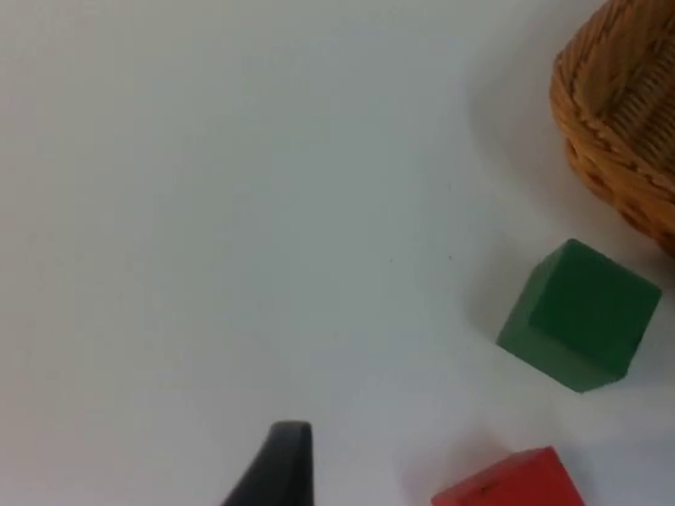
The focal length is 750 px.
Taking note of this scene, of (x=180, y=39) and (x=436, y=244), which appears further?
(x=180, y=39)

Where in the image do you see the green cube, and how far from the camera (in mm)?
(578, 315), 342 mm

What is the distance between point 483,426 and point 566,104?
16.1cm

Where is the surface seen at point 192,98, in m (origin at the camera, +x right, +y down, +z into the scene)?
(-0.080, -0.086, 0.420)

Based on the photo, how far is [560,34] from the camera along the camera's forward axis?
45.6 centimetres

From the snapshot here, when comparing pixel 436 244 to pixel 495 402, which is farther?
pixel 436 244

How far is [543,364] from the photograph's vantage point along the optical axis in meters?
0.371

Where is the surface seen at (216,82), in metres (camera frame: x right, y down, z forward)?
(-0.068, -0.096, 0.425)

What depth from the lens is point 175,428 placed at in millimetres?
358

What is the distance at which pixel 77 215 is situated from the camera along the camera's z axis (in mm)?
391

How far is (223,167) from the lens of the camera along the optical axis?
40.7 cm

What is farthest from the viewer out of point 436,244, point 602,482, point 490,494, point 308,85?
point 308,85

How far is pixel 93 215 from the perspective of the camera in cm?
39.2

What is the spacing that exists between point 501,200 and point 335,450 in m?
0.163

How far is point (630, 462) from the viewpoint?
14.64 inches

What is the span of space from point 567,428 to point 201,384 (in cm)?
18.3

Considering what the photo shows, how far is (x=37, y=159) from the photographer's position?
40.0 centimetres

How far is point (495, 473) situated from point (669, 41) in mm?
277
